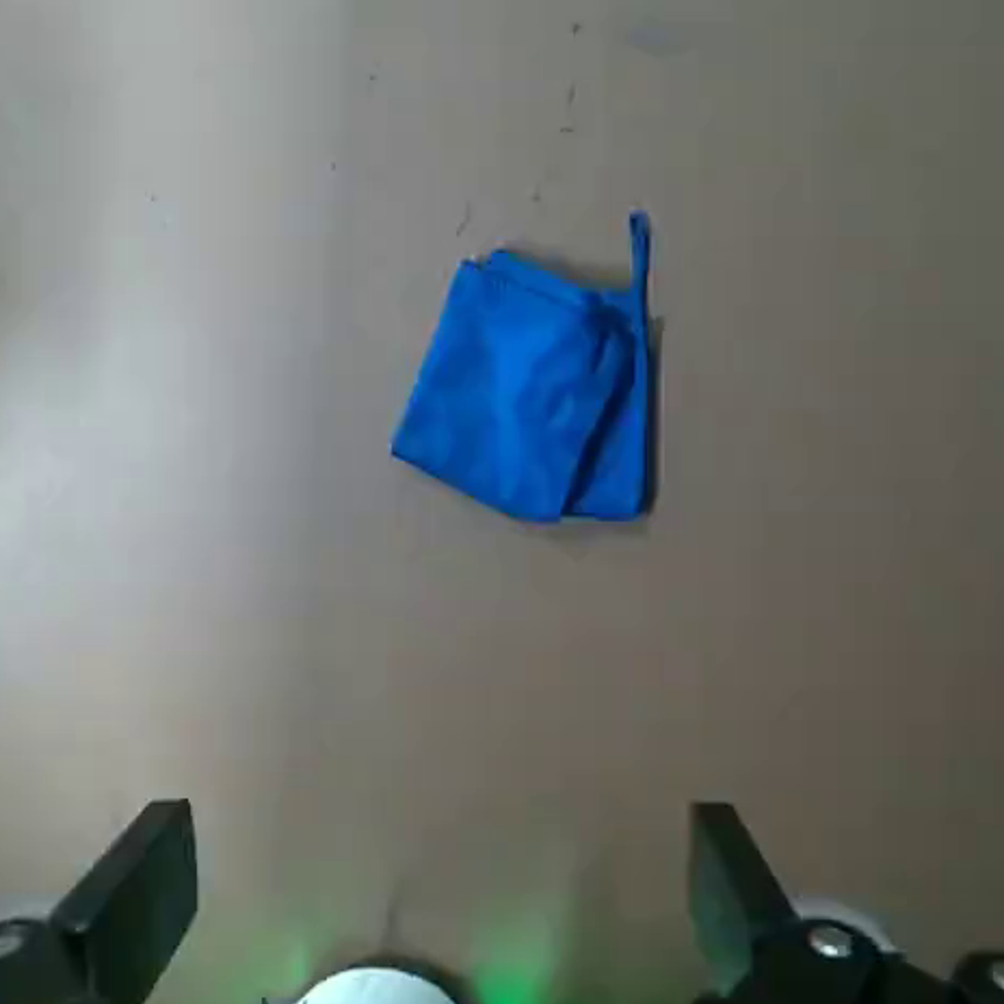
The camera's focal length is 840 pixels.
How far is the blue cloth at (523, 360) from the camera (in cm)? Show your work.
True size ≈ 16.5 cm
Opposite edges: (523, 254), (523, 520)
Size in the image = 520 − 254 = 266 px
Depth = focal length × true size ÷ size in the image = 840 × 16.5 ÷ 266 = 52.1 cm
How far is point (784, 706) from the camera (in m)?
0.588
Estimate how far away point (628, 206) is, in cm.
51.0
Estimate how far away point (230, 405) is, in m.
0.551
